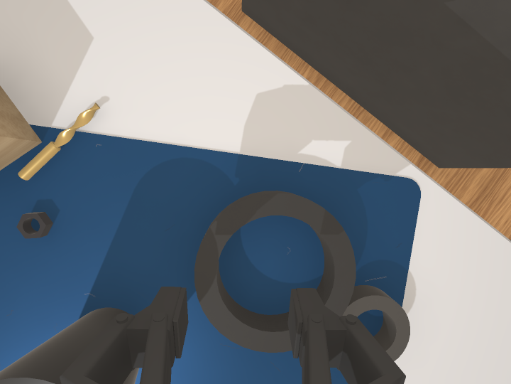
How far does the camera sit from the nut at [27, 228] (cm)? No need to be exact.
21 centimetres

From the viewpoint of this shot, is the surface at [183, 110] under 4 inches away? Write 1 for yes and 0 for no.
0

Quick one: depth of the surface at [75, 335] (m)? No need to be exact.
0.17 metres

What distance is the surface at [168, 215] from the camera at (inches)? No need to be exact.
9 inches

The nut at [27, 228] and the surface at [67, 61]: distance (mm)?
113 millimetres

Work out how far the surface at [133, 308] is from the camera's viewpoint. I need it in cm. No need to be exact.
22 centimetres

